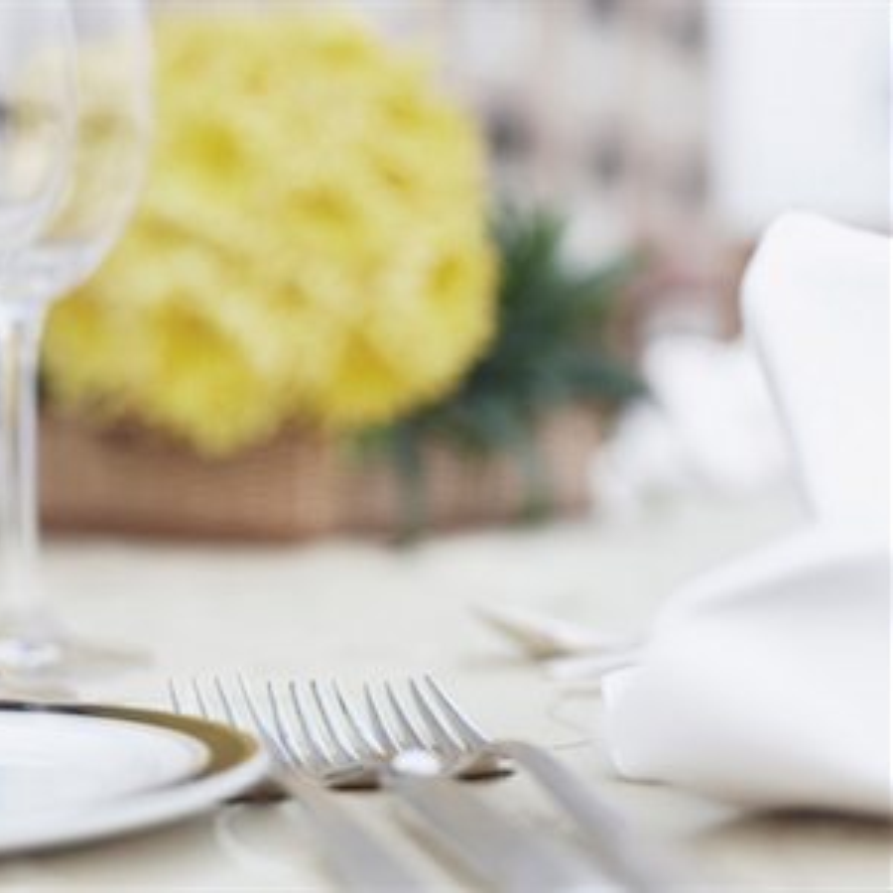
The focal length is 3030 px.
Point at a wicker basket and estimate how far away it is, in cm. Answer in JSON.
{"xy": [287, 483], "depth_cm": 128.0}
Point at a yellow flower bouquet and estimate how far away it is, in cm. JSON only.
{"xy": [284, 245], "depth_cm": 122.8}
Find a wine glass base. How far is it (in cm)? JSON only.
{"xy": [55, 653], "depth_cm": 97.7}
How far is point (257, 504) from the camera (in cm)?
128.4
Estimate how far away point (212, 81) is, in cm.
125.0
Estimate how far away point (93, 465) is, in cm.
132.7
